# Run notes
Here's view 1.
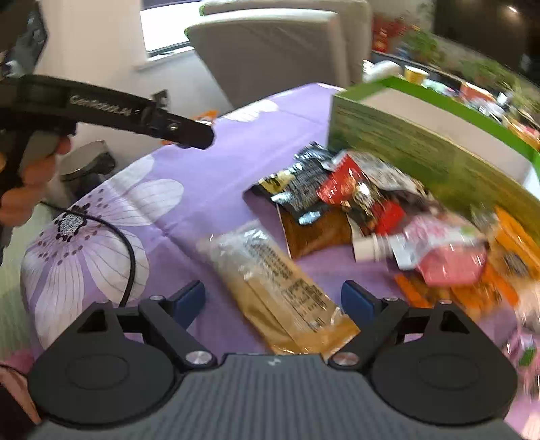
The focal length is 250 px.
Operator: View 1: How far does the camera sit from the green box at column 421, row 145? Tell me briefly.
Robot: Roughly 18.6 cm from the viewpoint.
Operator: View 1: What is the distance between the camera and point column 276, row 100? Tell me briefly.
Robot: 37.5 cm from the camera.
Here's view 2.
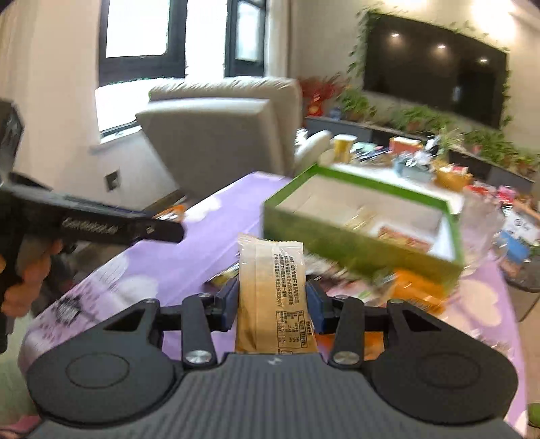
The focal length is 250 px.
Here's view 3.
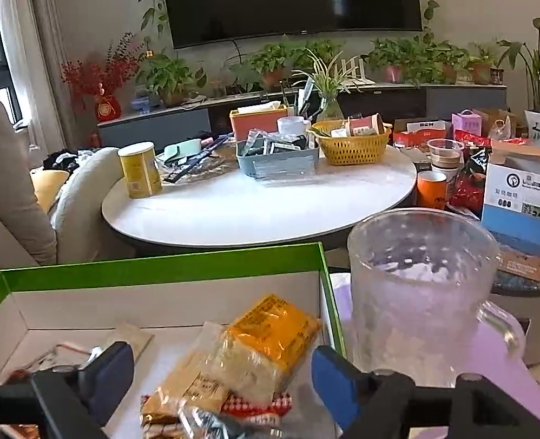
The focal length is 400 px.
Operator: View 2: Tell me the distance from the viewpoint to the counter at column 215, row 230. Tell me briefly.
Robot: Around 38.5 cm.
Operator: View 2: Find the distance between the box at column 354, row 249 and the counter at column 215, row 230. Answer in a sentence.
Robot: I'd say 21.1 cm.
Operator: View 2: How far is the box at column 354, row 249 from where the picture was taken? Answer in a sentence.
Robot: I'd estimate 28.7 cm.
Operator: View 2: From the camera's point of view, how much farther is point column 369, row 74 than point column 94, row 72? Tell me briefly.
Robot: Roughly 128.6 cm farther from the camera.
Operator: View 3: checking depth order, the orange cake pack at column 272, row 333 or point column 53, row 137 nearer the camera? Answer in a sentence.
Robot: That would be the orange cake pack at column 272, row 333.
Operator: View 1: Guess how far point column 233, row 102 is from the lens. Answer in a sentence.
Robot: I'd estimate 96.8 cm.
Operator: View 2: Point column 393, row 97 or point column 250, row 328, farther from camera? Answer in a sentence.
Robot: Point column 393, row 97, it's more distant.
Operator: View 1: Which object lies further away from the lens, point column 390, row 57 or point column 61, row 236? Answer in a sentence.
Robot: Point column 390, row 57 lies farther out.
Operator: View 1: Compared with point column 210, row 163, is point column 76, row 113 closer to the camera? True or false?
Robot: True
